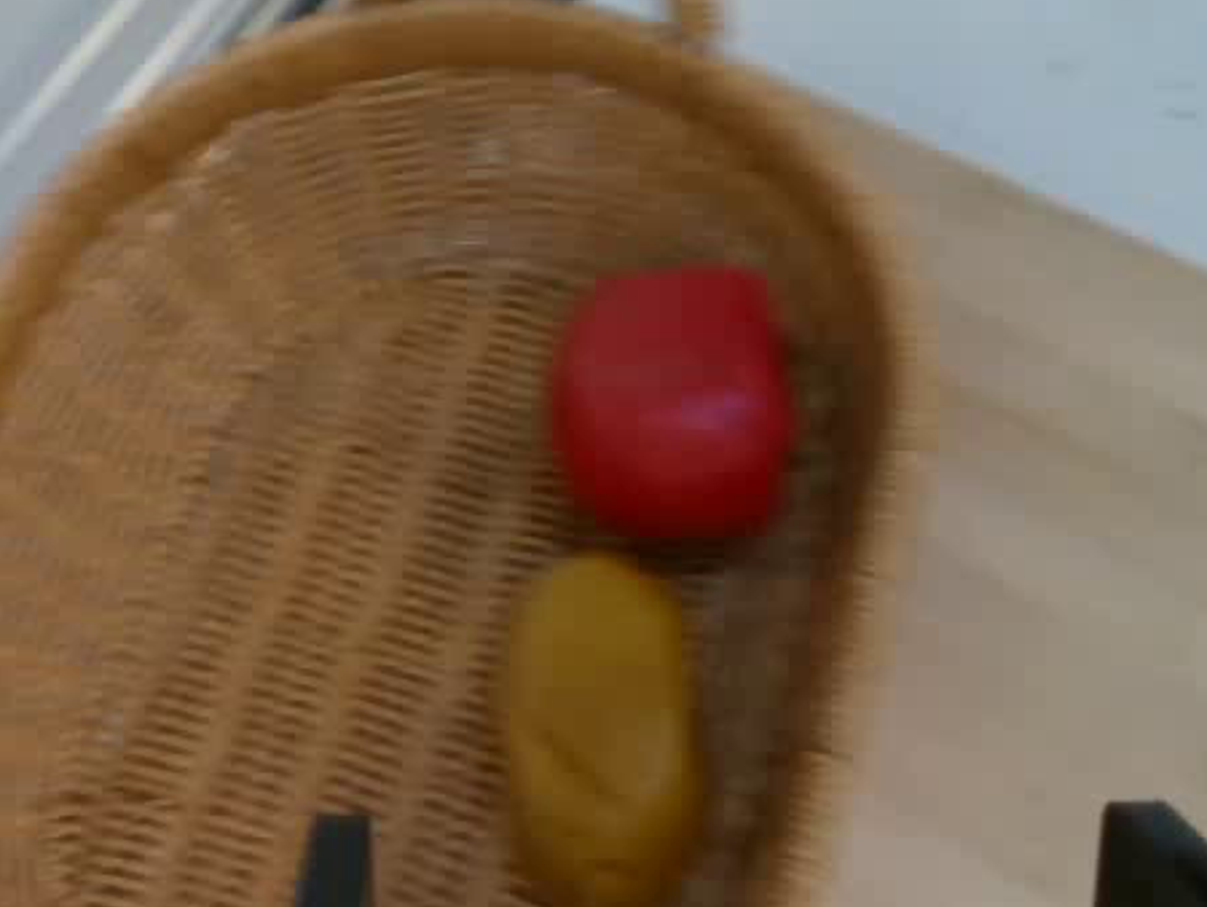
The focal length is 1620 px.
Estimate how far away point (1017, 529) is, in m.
0.45
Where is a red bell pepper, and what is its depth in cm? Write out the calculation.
Position in the image: (671, 401)
Endpoints: (673, 269), (673, 543)
Apparent size = 543 - 269 = 274 px
True size ~ 7.2 cm
Depth = focal length * true size / apparent size = 1620 * 7.2 / 274 = 42.6 cm
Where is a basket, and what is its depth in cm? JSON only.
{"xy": [159, 610], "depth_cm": 49.0}
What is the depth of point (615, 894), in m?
0.41
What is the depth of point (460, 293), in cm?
51.6
